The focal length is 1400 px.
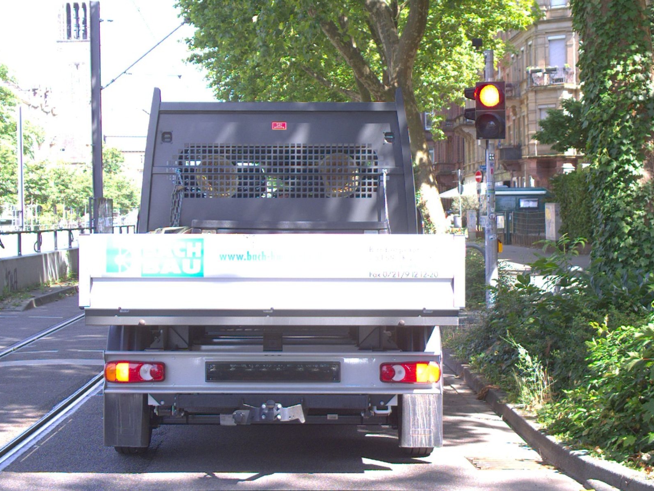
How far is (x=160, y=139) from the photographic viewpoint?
9.86 m

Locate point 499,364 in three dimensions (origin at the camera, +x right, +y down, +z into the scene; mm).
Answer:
(1539, 1053, 12526)

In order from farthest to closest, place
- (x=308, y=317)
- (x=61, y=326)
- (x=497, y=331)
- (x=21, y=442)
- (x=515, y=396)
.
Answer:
(x=61, y=326), (x=497, y=331), (x=515, y=396), (x=21, y=442), (x=308, y=317)

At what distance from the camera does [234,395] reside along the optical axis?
795cm

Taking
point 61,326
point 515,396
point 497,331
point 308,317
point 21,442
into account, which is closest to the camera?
point 308,317

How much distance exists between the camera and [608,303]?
10.8 m

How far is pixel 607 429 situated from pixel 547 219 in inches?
1808

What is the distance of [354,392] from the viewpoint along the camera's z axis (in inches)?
314

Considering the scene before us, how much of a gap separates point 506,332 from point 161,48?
25.1 meters

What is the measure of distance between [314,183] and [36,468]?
291cm

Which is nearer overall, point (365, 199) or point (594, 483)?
point (594, 483)

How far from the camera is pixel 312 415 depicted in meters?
7.90

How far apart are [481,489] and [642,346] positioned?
2127 millimetres

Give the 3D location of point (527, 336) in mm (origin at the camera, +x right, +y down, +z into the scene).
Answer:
(1763, 791, 12322)

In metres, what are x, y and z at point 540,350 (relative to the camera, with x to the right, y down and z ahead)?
(1.78, 0.87, 11.66)

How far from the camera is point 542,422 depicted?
9.77m

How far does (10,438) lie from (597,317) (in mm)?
4436

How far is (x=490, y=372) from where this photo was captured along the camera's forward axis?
1234 centimetres

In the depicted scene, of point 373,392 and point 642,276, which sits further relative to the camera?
point 642,276

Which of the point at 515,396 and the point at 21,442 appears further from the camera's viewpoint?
the point at 515,396

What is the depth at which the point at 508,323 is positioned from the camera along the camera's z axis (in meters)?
13.1

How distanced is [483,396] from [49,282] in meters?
16.1

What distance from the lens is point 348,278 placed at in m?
7.51
